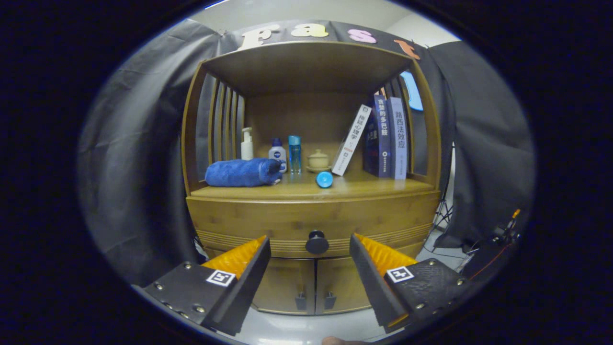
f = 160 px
| depth at the rolled blue towel seen at <242, 172> (millimeters) | 311 |
| the counter seen at <364, 186> depth (millimeters) | 315 |
| farther object (point <418, 101> | the wooden cabinet seen at <311, 191>) | point <418, 101> |
